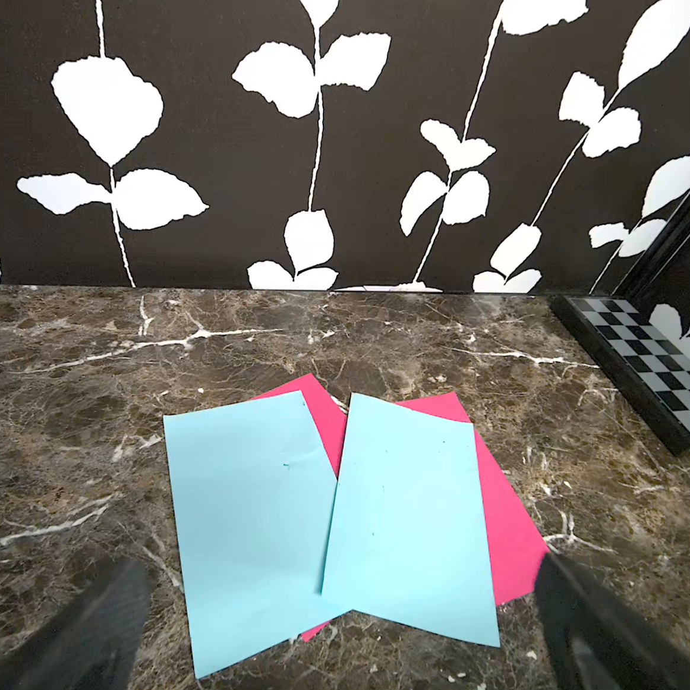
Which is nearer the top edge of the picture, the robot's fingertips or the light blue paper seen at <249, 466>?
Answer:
The light blue paper seen at <249, 466> is nearer the top of the picture than the robot's fingertips.
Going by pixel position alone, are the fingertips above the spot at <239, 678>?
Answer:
Yes.
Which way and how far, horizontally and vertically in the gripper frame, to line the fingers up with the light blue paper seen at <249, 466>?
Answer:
The gripper should go 3.3 in left and 7.3 in down.
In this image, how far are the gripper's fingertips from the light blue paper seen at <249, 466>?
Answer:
12.2 in in a straight line.
